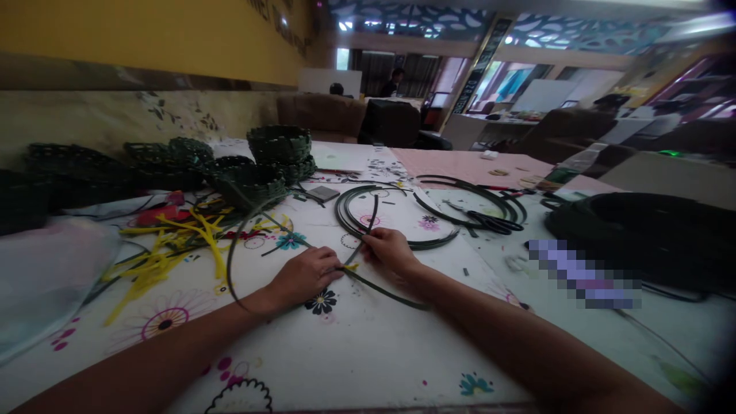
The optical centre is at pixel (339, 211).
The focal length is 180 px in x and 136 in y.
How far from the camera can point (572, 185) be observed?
722 millimetres

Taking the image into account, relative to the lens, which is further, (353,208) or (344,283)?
(353,208)

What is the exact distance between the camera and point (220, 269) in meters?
0.32

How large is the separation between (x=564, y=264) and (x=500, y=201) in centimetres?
28.9

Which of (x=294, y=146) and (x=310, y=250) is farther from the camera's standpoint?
(x=294, y=146)

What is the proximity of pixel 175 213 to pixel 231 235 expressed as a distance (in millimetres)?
190

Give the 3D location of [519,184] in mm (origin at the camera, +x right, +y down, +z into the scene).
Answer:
(738, -145, 735)

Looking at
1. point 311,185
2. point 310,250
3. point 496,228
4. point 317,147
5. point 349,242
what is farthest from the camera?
point 317,147

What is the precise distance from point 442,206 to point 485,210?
0.436ft

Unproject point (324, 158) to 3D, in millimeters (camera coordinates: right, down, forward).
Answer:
(-71, -316, 810)

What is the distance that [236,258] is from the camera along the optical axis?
349 millimetres

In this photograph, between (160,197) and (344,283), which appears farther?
(160,197)

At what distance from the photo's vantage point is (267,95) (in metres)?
1.57

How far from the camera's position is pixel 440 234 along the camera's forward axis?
0.43 metres

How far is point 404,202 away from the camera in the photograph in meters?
0.55

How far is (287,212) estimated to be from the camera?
483 millimetres

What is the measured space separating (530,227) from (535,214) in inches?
3.80

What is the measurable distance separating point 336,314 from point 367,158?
32.61 inches

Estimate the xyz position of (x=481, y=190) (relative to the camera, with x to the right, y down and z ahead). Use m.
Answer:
(0.515, -0.098, 0.653)

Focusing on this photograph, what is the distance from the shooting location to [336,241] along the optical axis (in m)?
0.40

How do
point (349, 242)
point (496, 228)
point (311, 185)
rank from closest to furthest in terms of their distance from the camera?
point (349, 242)
point (496, 228)
point (311, 185)

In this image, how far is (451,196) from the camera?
619 mm

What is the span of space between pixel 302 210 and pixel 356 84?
9.752 feet
